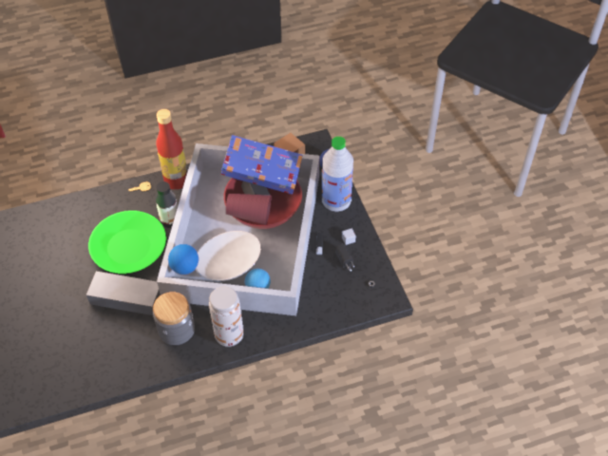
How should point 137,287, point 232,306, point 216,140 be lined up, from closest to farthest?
point 232,306
point 137,287
point 216,140

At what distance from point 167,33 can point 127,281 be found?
1.817 metres

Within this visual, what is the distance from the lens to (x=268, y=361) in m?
2.790

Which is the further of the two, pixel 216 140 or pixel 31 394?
pixel 216 140

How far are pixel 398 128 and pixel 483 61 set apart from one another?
534 mm

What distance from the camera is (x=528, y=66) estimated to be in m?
2.939

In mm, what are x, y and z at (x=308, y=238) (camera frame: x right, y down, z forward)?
(10, 25, 1982)

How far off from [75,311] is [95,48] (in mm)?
2067

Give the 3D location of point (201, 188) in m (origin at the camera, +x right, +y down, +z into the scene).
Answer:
(-0.247, -0.095, 2.088)

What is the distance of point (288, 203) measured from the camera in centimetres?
204.2

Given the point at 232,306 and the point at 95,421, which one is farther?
the point at 95,421

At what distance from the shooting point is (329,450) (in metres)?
2.609

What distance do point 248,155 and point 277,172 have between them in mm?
79

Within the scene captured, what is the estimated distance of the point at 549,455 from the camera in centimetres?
259.6

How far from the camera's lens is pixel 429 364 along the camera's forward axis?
2780mm

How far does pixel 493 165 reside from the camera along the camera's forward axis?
327.8cm

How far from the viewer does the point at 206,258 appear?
77.05 inches

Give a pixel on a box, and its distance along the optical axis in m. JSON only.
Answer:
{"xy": [261, 164], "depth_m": 1.994}
